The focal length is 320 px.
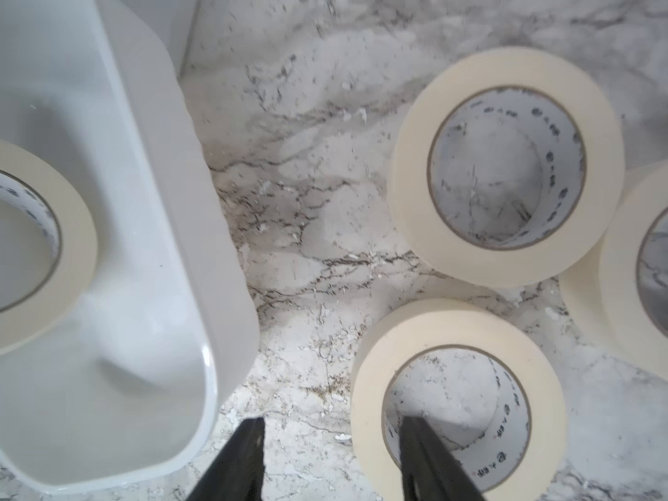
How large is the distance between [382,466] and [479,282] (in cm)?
11.0

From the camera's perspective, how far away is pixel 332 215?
212 mm

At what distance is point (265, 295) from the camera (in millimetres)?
214

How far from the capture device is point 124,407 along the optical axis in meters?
0.20

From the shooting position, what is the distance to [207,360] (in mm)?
126

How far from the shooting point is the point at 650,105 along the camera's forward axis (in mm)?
199

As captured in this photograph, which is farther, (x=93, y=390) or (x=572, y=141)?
(x=93, y=390)

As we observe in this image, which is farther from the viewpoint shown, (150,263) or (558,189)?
(150,263)

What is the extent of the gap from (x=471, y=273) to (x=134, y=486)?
27.2 cm

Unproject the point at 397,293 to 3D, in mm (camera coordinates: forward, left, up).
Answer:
(211, -41, -27)

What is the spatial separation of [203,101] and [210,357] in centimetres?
16.6

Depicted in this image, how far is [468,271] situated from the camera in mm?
174

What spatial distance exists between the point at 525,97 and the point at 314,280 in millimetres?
154

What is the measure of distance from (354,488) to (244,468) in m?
0.18

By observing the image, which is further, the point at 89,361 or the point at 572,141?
the point at 89,361

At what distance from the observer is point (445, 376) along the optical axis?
210 mm

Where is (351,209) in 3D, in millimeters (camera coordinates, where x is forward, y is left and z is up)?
(211, -11, 25)

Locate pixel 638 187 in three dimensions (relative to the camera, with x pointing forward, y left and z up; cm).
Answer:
(16.7, -15.4, 3.0)

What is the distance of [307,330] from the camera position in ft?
0.70

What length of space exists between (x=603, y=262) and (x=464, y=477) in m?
0.15

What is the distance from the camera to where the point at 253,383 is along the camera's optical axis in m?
0.22
